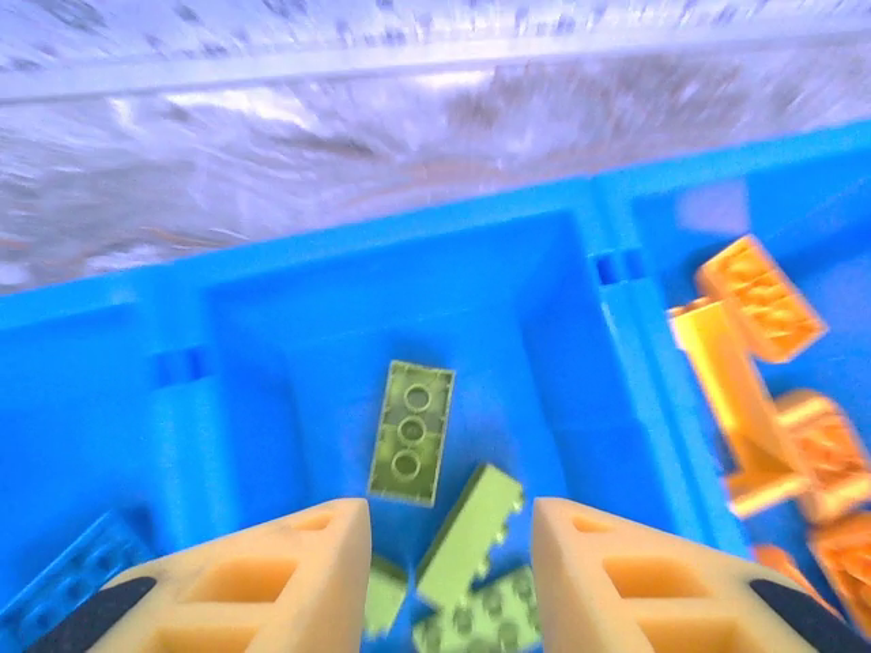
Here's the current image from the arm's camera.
Input: Operator check: the lime green brick at (497, 619) left or right of TCP?
Output: It's right for the lime green brick at (497, 619).
Input: Still short of the lime green brick at (497, 619) after the jaws advance 40mm straight ahead?
Output: yep
